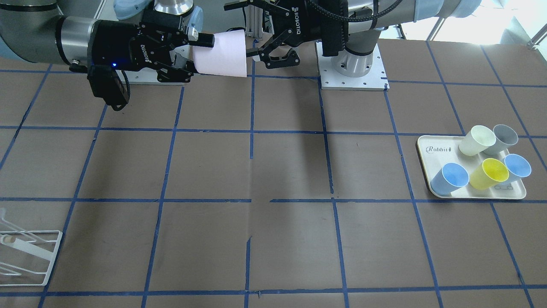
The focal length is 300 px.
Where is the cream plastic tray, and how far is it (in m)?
(436, 152), 0.961 m
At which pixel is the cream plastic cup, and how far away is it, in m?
(479, 137), 0.939 m
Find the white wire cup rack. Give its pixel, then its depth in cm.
(26, 257), 74.4 cm
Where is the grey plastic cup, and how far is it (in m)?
(505, 137), 0.937 m
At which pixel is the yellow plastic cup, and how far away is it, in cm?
(492, 171), 88.2 cm
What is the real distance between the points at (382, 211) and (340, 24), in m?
0.608
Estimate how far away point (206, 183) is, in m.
0.873
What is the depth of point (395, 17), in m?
0.454
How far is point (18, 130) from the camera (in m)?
0.936
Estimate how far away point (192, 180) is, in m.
0.875
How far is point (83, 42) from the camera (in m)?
0.444
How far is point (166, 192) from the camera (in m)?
0.855
